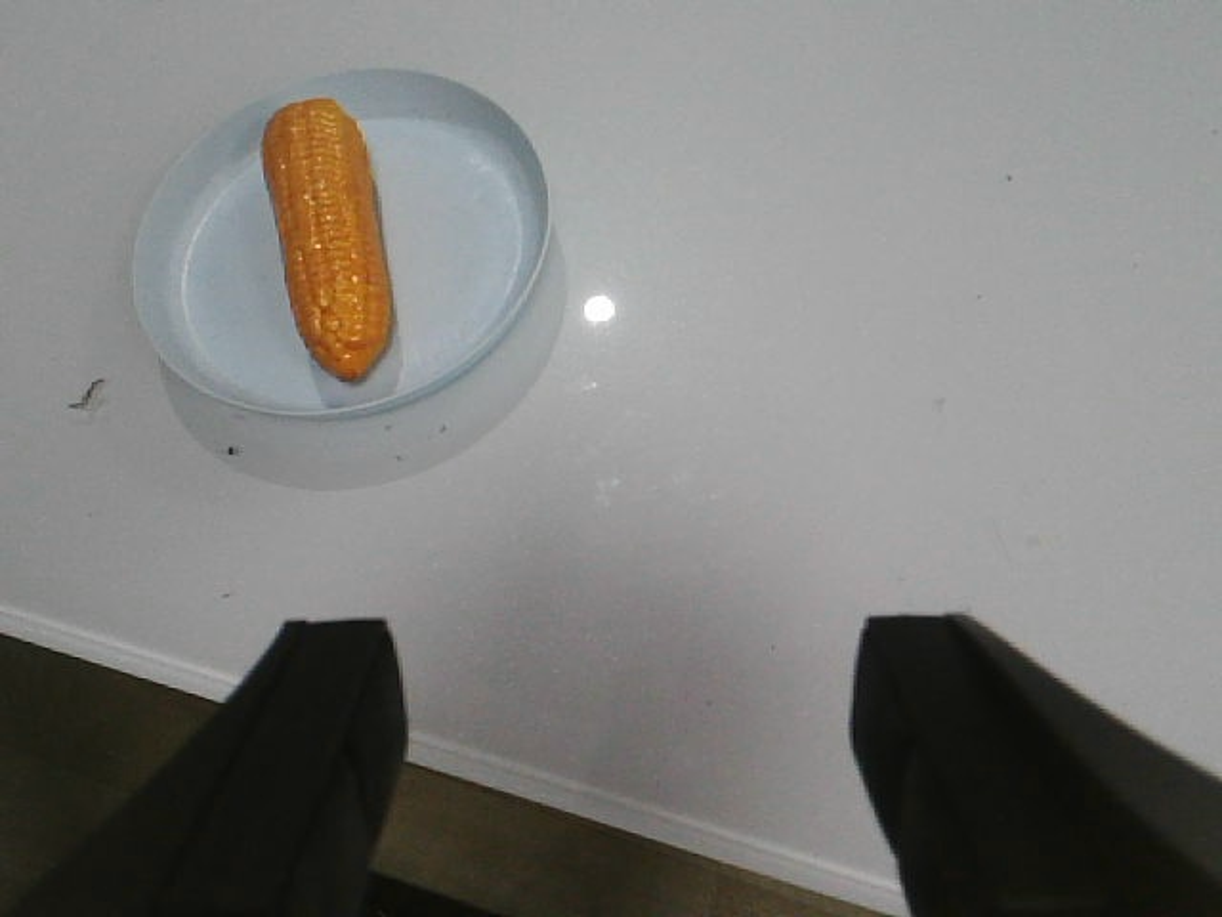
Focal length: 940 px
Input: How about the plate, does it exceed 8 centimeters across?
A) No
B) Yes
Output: B
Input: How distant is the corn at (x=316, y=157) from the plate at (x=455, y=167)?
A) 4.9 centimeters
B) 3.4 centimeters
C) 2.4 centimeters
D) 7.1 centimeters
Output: D
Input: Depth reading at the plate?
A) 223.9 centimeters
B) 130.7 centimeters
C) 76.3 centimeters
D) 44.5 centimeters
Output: D
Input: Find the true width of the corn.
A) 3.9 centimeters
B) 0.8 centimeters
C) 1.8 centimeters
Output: A
